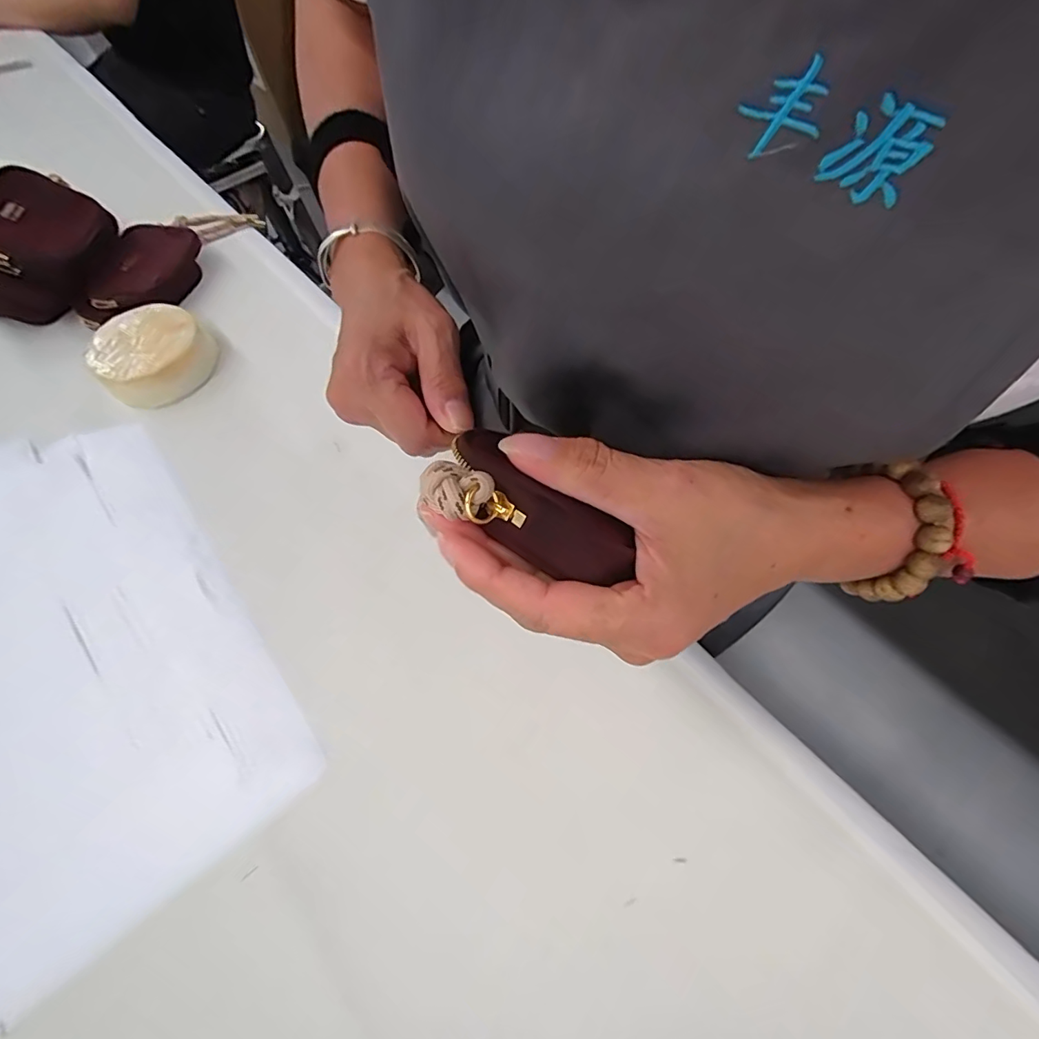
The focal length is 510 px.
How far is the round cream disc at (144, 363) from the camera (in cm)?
45.8
